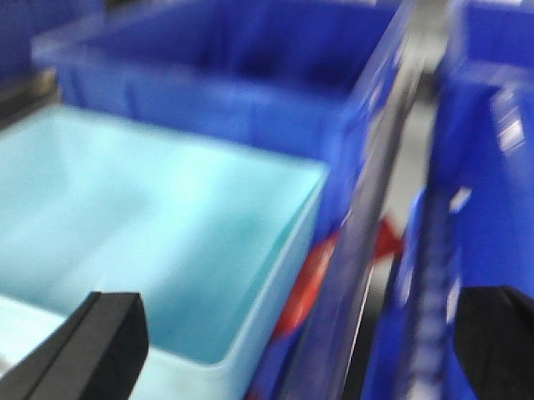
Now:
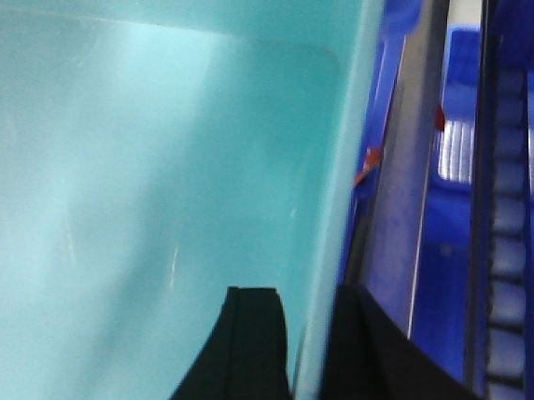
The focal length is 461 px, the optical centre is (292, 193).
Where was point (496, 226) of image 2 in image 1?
[428, 277]
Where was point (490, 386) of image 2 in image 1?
[417, 381]
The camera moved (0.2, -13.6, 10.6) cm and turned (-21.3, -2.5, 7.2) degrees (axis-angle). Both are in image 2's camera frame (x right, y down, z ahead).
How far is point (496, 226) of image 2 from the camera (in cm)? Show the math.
In image 1: (428, 277)
Lens distortion: small
Without the rotation = (428, 277) rotated by (21.3, 2.5, -7.2) degrees = (450, 84)
Disparity in y = 84 - 226 = -142 px
Pixels from centre = 84 - 193 = -109 px
Depth = (focal length * move down - pixels from centre * move ahead) / disparity = (461 * (-13.6) - (-109) * 10.6) / (-142) = (-6269.6 - (-1155.4)) / (-142) = -5114.2 / (-142) = 36.0 cm
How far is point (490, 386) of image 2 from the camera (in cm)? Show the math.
In image 1: (417, 381)
Lens distortion: small
Without the rotation = (417, 381) rotated by (21.3, 2.5, -7.2) degrees = (441, 185)
Disparity in y = 185 - 386 = -201 px
Pixels from centre = 185 - 193 = -8 px
Depth = (focal length * move down - pixels from centre * move ahead) / disparity = (461 * (-13.6) - (-8) * 10.6) / (-201) = (-6269.6 - (-84.8)) / (-201) = -6184.8 / (-201) = 30.8 cm
